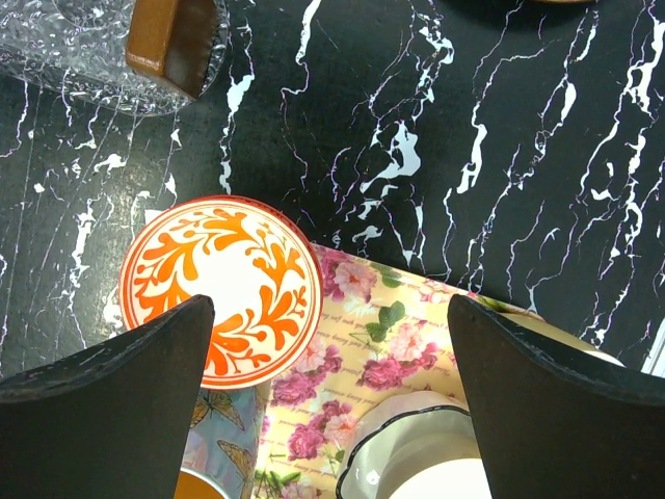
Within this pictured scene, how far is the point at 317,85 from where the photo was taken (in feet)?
0.937

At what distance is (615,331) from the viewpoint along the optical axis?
0.342 metres

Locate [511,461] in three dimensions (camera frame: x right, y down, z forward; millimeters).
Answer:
(42, 50, 98)

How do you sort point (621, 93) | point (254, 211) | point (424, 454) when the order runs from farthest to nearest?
point (621, 93) → point (424, 454) → point (254, 211)

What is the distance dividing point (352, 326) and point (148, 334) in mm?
225

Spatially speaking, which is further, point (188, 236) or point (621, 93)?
point (621, 93)

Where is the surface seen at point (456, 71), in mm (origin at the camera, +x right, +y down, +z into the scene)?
(86, -131, 291)

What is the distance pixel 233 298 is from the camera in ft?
0.914

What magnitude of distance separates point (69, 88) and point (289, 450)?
0.315 m

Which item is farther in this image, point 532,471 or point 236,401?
point 236,401

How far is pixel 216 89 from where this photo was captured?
281 millimetres

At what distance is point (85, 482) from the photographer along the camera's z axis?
0.074 metres

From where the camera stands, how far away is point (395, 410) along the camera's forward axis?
0.297 metres

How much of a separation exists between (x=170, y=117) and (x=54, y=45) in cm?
8.3

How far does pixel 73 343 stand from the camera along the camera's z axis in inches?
12.07

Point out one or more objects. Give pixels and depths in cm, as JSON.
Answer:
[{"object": "orange bowl", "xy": [223, 286], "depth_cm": 27.7}, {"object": "flowery tray", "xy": [384, 343], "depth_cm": 32.2}]

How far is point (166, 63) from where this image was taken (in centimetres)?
20.3

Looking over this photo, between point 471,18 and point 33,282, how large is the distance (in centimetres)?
36.9
